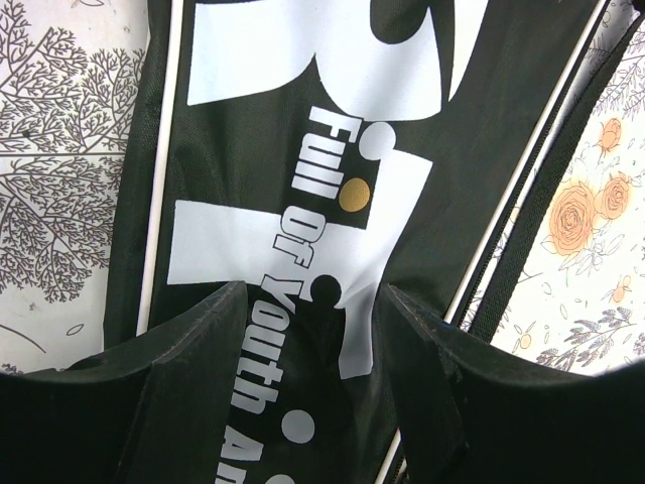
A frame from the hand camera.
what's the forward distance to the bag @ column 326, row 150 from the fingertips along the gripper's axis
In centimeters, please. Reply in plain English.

Only counting the approach direction, the bag @ column 326, row 150 is forward of the fingertip plane by 3.4 cm.

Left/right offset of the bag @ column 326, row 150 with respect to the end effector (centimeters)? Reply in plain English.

The left/right gap between the gripper fingers and the bag @ column 326, row 150 measures 0.5 cm right.

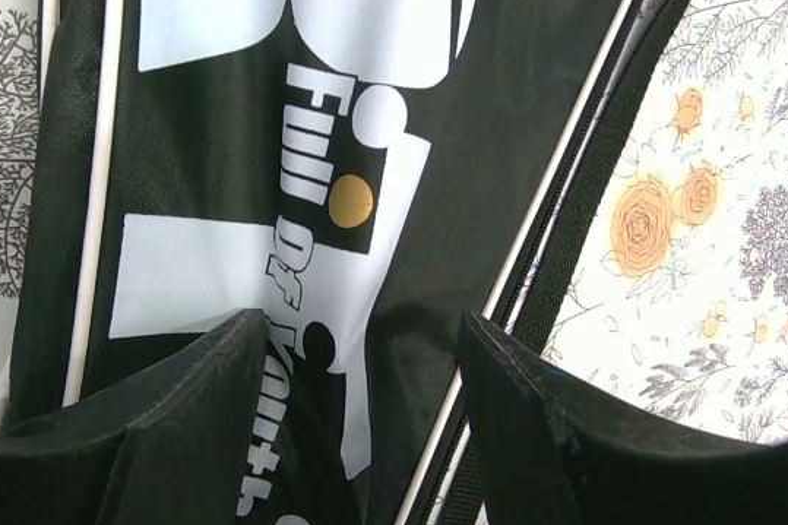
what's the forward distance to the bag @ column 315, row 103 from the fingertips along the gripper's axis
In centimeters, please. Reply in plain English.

Only counting the approach direction, the bag @ column 315, row 103 is forward of the fingertip plane by 3.4 cm.

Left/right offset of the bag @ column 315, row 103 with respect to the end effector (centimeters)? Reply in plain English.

The left/right gap between the gripper fingers and the bag @ column 315, row 103 measures 1.1 cm left.

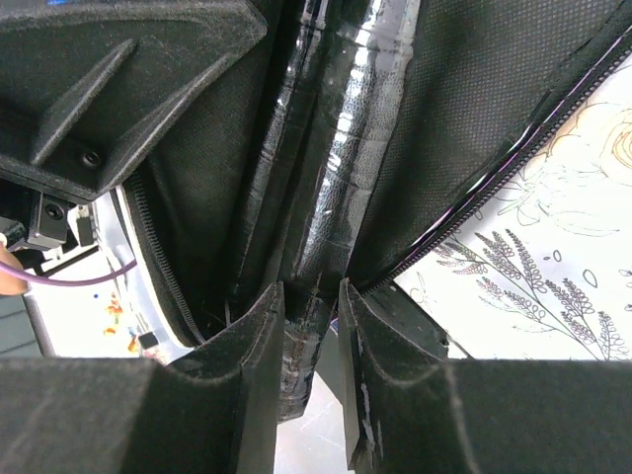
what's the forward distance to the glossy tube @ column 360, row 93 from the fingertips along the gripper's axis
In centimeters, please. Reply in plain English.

Only counting the approach direction, the glossy tube @ column 360, row 93 is forward of the fingertip plane by 2.5 cm.

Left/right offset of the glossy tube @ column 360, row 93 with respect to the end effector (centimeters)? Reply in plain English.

The left/right gap between the gripper fingers and the glossy tube @ column 360, row 93 measures 1.4 cm right.

